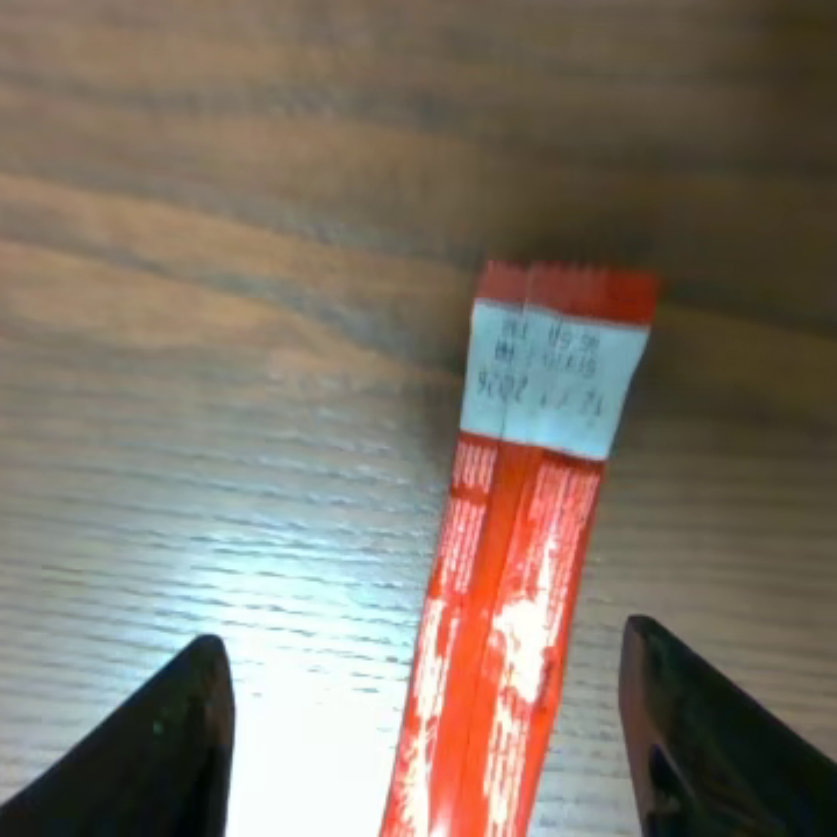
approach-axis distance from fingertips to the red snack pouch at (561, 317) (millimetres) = 60
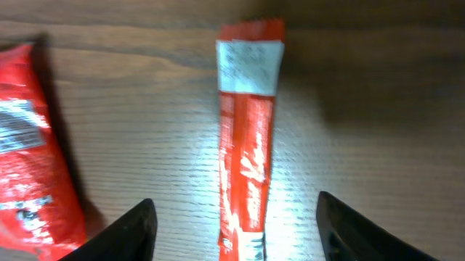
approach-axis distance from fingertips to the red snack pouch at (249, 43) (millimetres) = 43
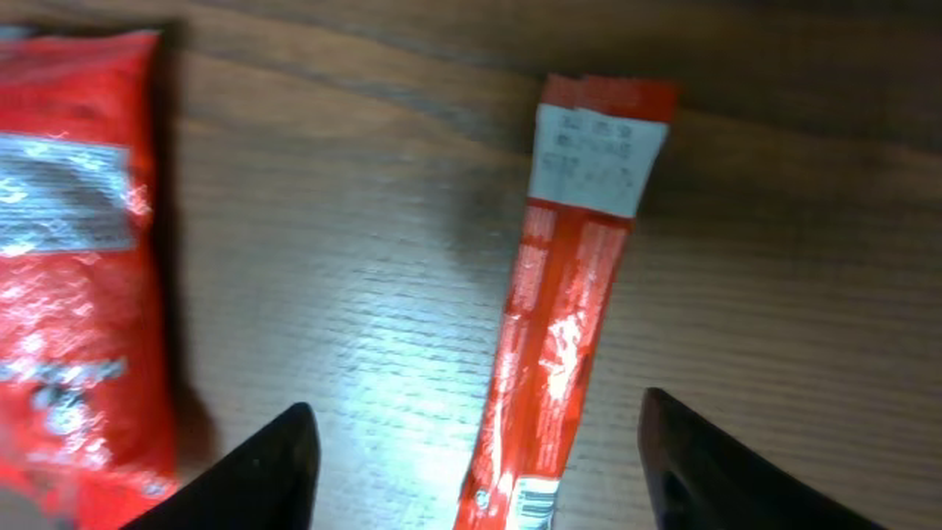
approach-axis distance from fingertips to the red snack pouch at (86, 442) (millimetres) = 33
